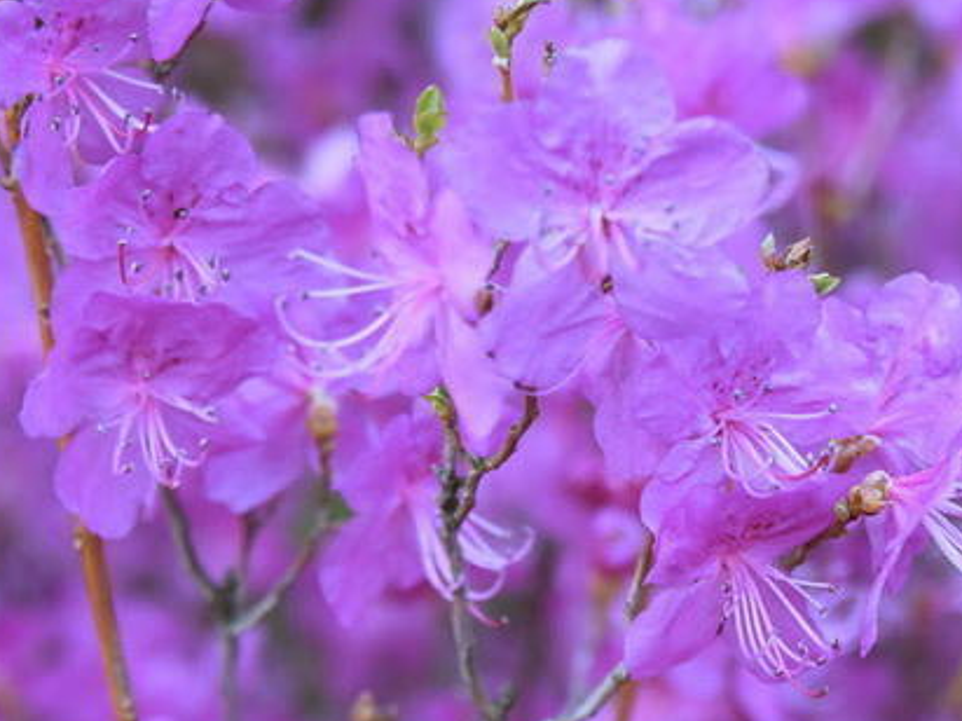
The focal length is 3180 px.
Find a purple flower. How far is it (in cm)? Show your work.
Location: (605, 204)
Edges: (513, 373), (668, 87)
Size in pixels = √((668 - 513)² + (373 - 87)²) = 325 px
True size ≈ 3.4 cm
Depth = focal length · true size / size in pixels = 3180 · 3.4 / 325 = 33.3 cm
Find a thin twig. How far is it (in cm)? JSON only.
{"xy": [85, 537], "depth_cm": 36.5}
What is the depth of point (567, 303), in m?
0.334
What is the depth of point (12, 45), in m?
0.340
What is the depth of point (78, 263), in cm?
34.7
